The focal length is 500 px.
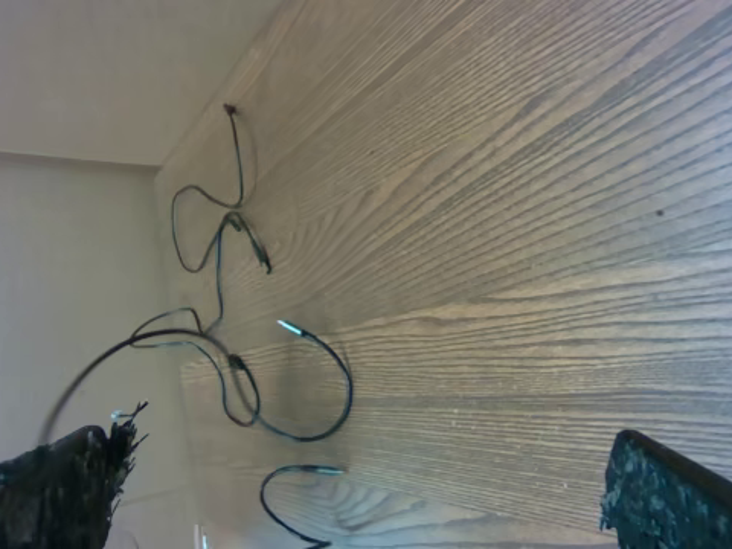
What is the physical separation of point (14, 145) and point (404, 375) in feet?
2.46

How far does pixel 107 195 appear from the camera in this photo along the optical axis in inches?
36.90

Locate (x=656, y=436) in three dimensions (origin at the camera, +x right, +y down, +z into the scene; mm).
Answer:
(165, 92, 278)

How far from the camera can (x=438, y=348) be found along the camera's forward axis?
1.337 feet

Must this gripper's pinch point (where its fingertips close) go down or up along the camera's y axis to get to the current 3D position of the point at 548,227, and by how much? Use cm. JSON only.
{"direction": "up", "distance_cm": 6.5}

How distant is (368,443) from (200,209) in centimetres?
49.3

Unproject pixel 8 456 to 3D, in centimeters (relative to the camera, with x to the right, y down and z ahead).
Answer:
(-55.7, 28.4, 77.1)

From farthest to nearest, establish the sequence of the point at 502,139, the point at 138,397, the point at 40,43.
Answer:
the point at 138,397
the point at 40,43
the point at 502,139

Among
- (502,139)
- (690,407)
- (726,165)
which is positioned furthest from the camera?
(502,139)

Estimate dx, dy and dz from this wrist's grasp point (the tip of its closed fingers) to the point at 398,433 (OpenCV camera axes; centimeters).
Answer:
(3.0, 11.2, 36.0)

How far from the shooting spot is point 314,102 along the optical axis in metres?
0.52

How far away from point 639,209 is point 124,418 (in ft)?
2.91

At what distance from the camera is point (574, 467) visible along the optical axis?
1.048 feet

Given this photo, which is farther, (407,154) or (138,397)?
(138,397)

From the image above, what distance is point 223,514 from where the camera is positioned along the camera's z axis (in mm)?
830

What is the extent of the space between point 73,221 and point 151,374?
0.31 m

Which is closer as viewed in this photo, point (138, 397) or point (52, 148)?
point (52, 148)

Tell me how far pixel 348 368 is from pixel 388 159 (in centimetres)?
21.5

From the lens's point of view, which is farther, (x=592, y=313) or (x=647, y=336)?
(x=592, y=313)

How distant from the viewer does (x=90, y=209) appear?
0.92 metres

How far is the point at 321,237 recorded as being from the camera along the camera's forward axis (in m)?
0.53

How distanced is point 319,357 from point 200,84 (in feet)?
1.41

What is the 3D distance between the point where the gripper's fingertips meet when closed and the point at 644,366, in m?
0.24

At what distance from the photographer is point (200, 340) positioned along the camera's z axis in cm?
84.6

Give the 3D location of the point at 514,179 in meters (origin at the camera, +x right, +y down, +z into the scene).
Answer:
(0.102, -0.065, 0.338)

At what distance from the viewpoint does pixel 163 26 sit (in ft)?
1.87

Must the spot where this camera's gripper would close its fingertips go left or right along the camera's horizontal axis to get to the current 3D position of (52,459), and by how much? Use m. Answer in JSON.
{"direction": "left", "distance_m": 0.048}
